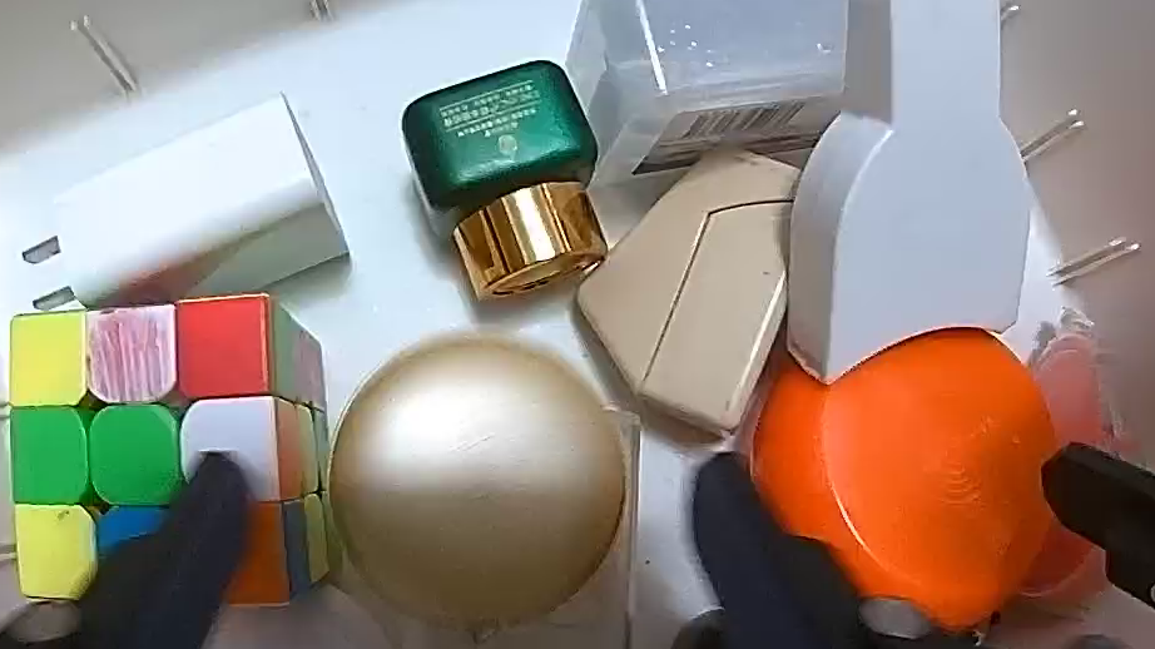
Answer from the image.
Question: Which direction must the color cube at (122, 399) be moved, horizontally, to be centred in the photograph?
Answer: right

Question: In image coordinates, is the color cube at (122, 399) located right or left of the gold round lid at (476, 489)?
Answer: left

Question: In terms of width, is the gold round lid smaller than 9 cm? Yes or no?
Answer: yes

